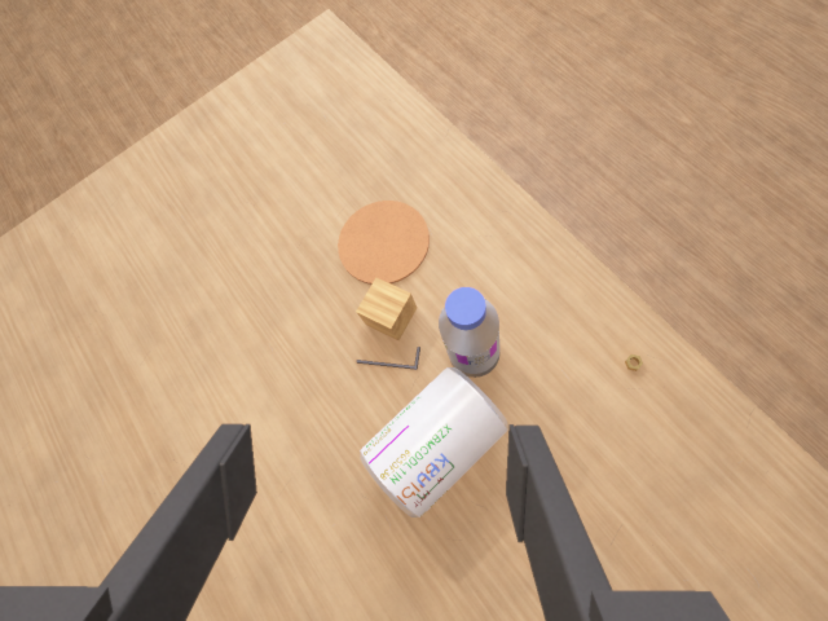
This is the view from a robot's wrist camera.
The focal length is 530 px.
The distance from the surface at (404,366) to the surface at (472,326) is 5.4 inches.
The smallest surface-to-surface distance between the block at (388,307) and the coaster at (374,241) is 0.3 inches.
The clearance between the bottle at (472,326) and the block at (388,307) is 1.9 inches.
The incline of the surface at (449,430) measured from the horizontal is 14 degrees.
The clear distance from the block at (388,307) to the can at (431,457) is 2.5 inches.
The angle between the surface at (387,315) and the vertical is 90 degrees.
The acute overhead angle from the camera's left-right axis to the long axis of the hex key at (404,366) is 9 degrees.
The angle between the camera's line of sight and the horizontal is 68 degrees.
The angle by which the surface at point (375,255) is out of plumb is 90 degrees.
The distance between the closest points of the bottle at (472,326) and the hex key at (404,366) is 1.1 inches.
